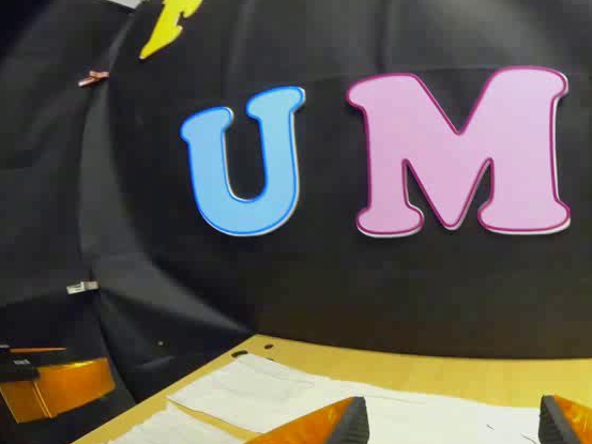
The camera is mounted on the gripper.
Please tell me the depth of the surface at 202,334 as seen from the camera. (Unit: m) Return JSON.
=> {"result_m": 0.838}
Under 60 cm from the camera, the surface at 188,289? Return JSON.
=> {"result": false}
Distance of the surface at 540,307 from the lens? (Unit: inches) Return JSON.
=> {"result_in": 16.3}
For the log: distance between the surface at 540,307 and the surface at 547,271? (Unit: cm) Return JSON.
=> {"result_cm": 7.7}
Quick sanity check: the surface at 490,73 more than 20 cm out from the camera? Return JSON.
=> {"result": true}
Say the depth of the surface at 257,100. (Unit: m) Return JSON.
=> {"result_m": 0.575}
